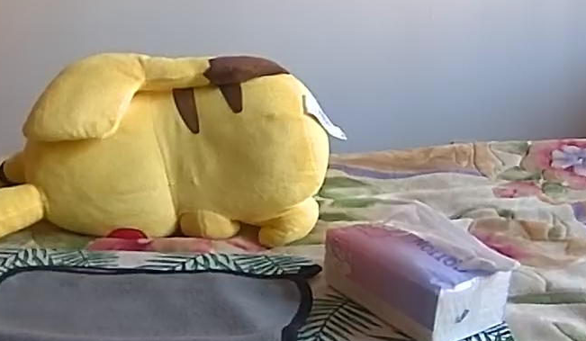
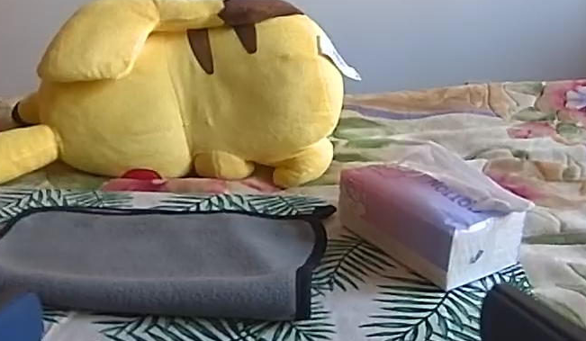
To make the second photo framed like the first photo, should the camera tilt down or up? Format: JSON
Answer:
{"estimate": "up"}
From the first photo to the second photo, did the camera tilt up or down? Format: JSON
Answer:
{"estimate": "down"}
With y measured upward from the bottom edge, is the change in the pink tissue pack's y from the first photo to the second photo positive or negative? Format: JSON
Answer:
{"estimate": "positive"}
